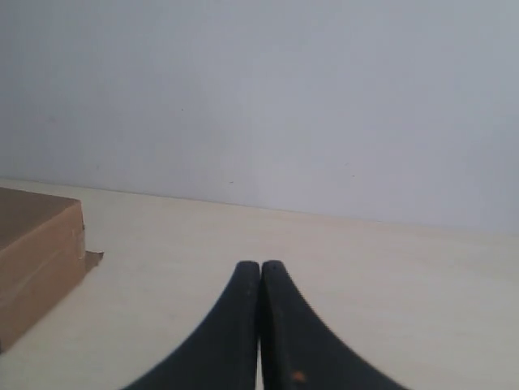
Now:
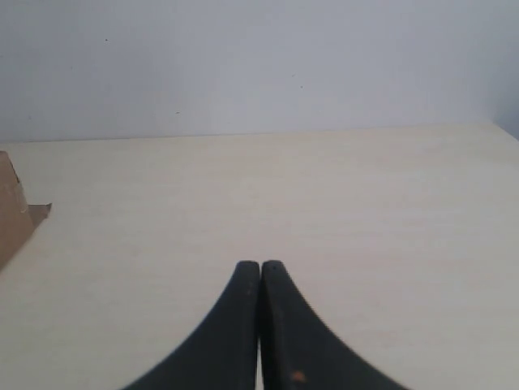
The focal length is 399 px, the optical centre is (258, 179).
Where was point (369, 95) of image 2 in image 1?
[419, 193]
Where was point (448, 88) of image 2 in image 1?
[500, 198]
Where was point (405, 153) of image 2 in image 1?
[452, 258]
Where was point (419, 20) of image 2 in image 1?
[476, 131]
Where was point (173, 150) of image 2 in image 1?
[221, 216]
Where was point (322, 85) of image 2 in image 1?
[373, 177]
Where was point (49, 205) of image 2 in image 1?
[102, 253]
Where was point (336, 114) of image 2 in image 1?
[384, 206]
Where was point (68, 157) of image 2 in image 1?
[124, 208]
